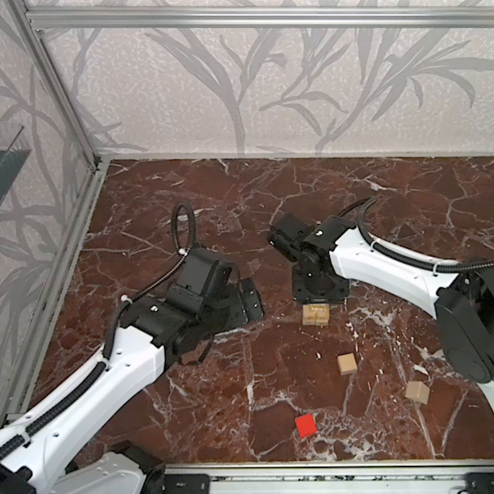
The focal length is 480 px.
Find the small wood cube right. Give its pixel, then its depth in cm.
(417, 390), 85.0 cm
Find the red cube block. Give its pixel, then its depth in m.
(306, 426), 0.819 m
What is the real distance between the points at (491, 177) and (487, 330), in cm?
72.2
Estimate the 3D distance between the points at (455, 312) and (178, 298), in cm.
34.8
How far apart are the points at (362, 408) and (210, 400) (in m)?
0.27
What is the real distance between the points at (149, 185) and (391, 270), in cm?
76.4
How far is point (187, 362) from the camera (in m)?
0.66
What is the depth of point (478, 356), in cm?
54.3
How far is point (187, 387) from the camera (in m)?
0.87
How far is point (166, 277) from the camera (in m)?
0.64
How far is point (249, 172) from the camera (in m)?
1.22
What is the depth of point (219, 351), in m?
0.91
